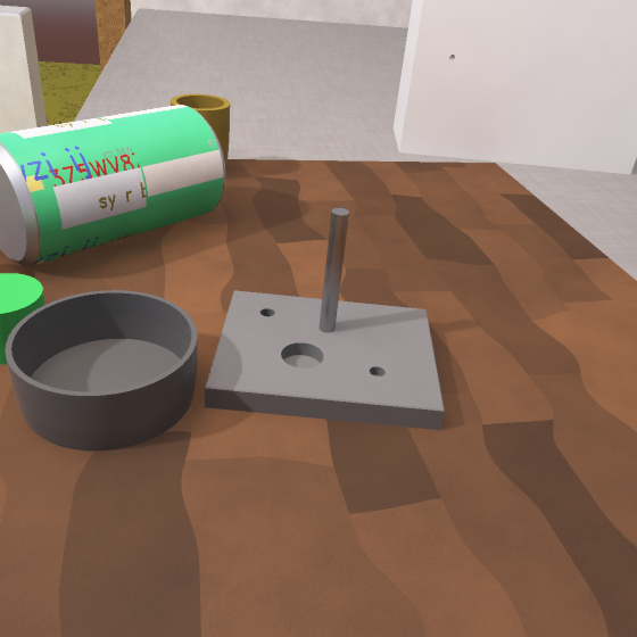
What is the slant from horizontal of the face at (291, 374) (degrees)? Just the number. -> 0
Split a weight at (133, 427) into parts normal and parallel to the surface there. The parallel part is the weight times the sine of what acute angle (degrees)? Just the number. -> 86
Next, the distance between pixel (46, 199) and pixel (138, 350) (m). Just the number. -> 0.091
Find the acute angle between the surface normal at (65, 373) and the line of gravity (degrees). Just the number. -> 0
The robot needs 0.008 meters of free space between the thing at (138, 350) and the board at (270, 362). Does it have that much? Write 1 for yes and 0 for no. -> 0
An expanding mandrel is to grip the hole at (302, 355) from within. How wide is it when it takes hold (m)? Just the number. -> 0.018
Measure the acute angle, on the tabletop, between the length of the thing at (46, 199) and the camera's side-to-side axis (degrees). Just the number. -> 46
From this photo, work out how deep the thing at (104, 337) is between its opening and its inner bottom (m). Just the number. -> 0.023
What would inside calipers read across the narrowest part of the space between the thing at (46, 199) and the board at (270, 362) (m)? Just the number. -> 0.075
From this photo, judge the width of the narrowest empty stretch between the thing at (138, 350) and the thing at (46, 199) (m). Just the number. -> 0.058
